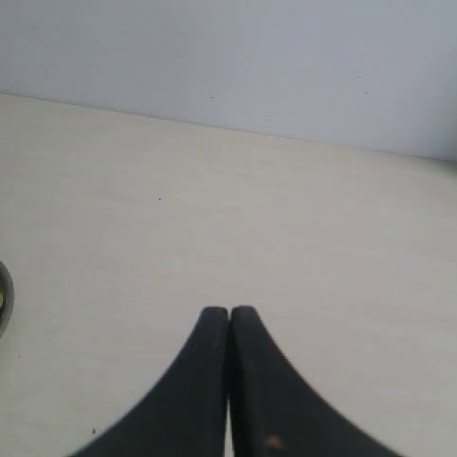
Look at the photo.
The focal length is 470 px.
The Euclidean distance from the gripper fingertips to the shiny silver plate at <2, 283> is 294mm.
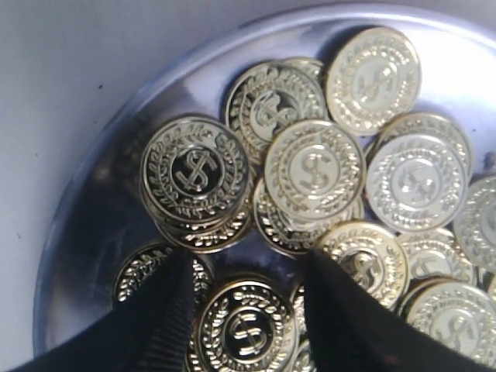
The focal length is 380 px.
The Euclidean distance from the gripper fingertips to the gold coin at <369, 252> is 41mm.
